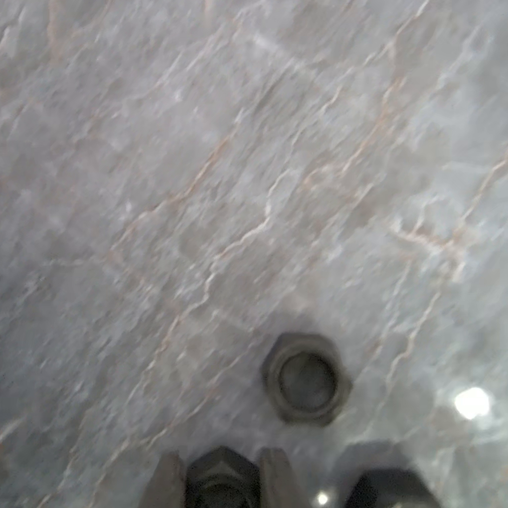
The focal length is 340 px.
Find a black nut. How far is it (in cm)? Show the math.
Pixel: (303, 371)
Endpoints: (262, 374), (351, 383)
Span in the image = sqrt((351 - 262)**2 + (383 - 374)**2) = 89 px
Actual span ~ 2.4 cm
Distance = focal length * actual span / span in the image = 340 * 2.4 / 89 = 9.2 cm
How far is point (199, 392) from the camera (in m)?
0.102
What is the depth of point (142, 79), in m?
0.104
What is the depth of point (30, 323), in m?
0.107
